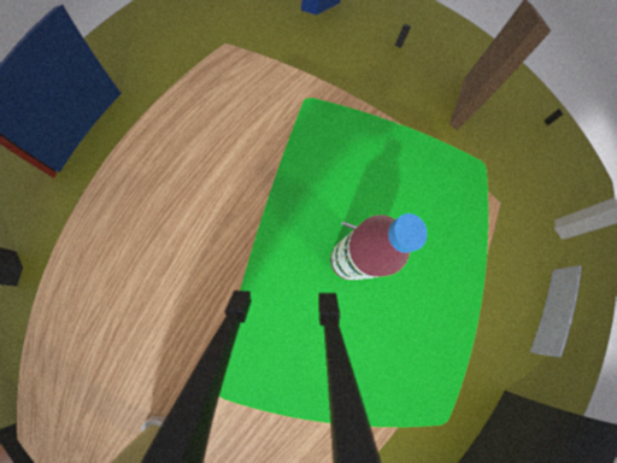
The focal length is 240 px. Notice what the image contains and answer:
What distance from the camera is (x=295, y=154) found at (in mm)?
411

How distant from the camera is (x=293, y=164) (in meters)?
0.407

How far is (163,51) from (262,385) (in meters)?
2.564

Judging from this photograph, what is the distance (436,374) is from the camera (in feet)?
1.128

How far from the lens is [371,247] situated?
0.714ft

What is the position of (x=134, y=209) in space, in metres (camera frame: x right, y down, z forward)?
(-0.320, -0.041, 0.368)

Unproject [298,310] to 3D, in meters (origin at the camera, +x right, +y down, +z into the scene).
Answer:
(-0.015, 0.119, 0.355)

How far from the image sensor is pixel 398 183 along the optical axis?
16.36 inches

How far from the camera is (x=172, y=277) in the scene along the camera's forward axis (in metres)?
0.350

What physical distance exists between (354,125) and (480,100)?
144.4 centimetres

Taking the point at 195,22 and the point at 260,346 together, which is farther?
the point at 195,22

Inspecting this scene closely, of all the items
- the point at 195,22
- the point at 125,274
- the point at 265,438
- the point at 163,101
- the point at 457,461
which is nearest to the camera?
the point at 265,438

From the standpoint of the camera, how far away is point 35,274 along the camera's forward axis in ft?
3.300

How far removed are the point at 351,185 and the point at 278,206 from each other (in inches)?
5.04

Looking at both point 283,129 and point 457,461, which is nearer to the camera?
point 283,129

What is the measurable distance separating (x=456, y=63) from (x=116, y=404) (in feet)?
10.429

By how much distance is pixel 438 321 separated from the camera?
1.200 feet
